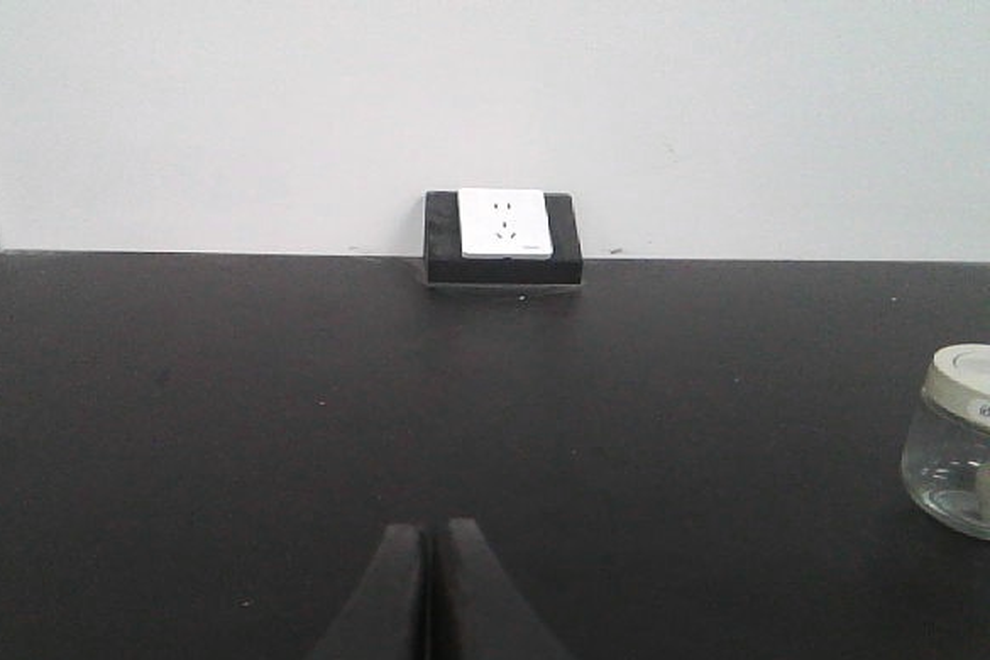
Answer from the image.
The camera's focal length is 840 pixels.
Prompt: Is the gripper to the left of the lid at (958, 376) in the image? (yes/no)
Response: yes

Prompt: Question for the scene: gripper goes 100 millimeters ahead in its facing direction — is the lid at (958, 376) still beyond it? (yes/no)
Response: yes

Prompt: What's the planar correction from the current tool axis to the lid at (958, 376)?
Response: right: 260 millimeters, down: 82 millimeters

